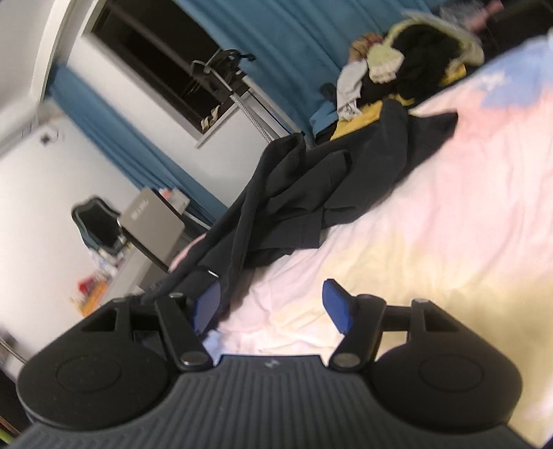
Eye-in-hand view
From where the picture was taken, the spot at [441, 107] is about 13.3 in away.
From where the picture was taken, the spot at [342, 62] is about 44.7 in away.
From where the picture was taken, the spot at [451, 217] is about 9.0 in away.
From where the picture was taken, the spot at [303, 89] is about 50.2 in away.
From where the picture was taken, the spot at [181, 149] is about 70.7 in away.
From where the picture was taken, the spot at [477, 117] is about 10.2 in away.
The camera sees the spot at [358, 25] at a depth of 38.3 in.
